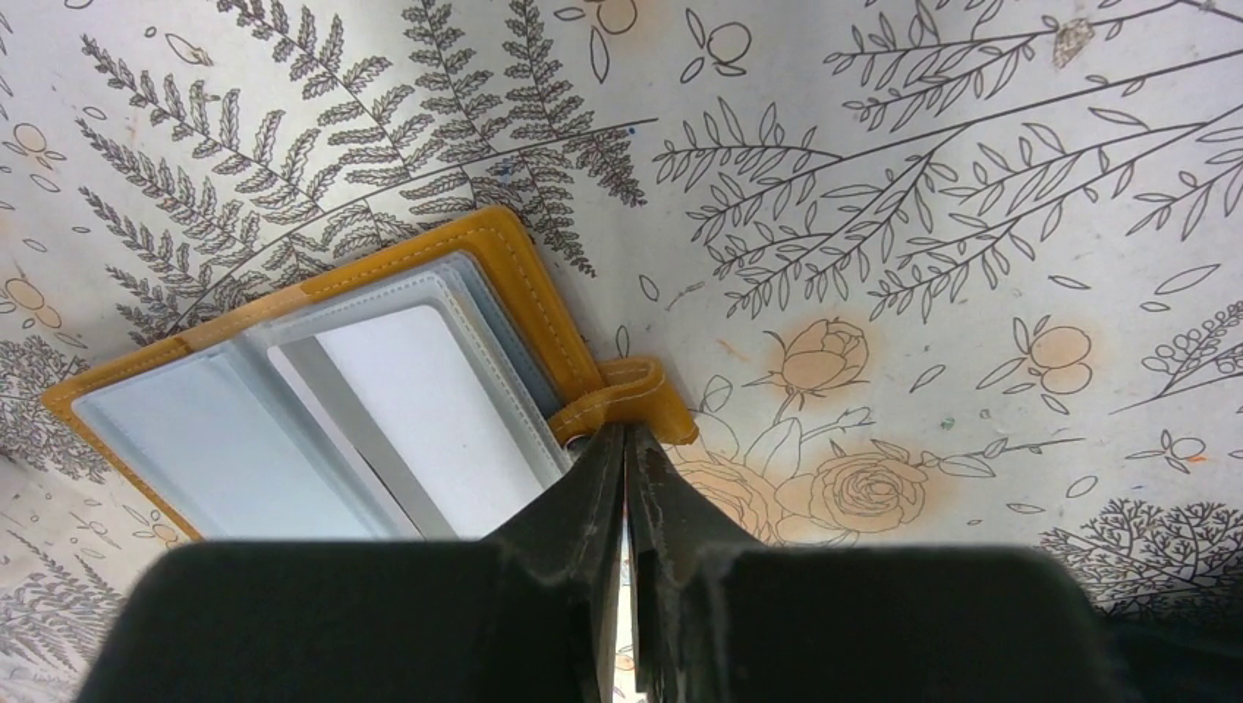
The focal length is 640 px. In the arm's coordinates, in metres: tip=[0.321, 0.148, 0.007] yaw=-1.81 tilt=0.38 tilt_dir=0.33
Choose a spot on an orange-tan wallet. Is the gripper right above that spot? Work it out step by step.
Orange-tan wallet: at (614, 391)
Going straight down, the gripper lands at: (629, 421)
Offset right in the image ~ -0.001 m
Offset up in the image ~ 0.014 m
Image right, in the arm's axes = (cos(yaw), sin(yaw)) = (cos(-1.81), sin(-1.81)) = (-0.237, -0.972)
Image up, in the arm's axes = (-sin(yaw), cos(yaw)) = (0.972, -0.237)
Move = offset right * image right + offset up * image up = -0.001 * (-0.237, -0.972) + 0.014 * (0.972, -0.237) = (0.014, -0.002) m
New position = tip + move = (0.321, 0.148) + (0.014, -0.002) = (0.335, 0.146) m
Length of the move = sqrt(0.014**2 + (-0.002)**2) = 0.014 m
Lined up (within 0.02 m)? 0.014 < 0.02, so yes
